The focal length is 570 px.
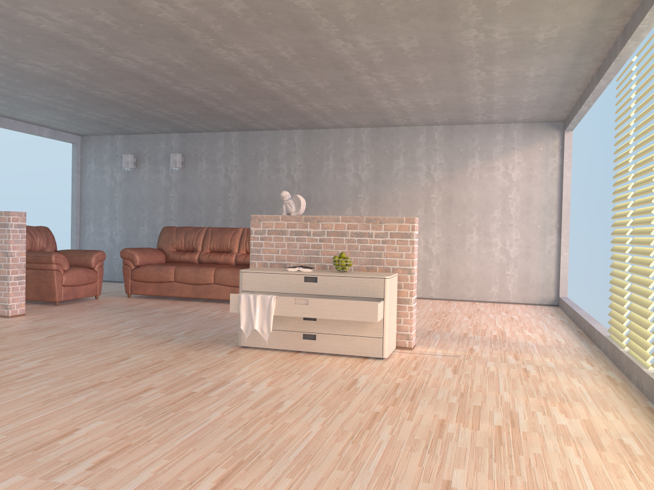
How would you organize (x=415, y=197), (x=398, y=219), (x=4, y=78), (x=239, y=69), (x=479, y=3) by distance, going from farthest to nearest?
1. (x=415, y=197)
2. (x=4, y=78)
3. (x=239, y=69)
4. (x=398, y=219)
5. (x=479, y=3)

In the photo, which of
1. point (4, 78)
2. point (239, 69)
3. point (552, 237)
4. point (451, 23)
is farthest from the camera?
point (552, 237)

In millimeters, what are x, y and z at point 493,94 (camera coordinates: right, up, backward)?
(1819, 1644, -6192)

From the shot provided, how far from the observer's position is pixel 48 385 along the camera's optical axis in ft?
10.7

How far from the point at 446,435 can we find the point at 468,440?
10cm

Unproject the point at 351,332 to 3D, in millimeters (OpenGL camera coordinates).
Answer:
(181, -641, -4166)

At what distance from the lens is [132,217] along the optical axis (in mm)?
9411

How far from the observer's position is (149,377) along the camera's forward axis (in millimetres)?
3489

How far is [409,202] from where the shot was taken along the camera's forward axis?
320 inches

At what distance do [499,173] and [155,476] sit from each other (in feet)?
22.0

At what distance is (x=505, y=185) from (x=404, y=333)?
4.04 m

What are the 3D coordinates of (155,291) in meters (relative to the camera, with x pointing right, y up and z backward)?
(-2.22, -0.60, -7.32)

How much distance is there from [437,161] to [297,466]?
20.9ft

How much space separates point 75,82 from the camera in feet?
20.0

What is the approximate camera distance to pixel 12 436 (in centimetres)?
246

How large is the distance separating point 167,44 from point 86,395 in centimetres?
301

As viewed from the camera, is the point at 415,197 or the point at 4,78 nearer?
the point at 4,78

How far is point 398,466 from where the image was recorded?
7.33 feet

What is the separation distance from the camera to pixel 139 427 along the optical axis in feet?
8.56

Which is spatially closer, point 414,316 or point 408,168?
point 414,316

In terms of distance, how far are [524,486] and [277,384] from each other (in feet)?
5.47

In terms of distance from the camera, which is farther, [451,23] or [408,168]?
[408,168]

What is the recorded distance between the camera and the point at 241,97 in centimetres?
658
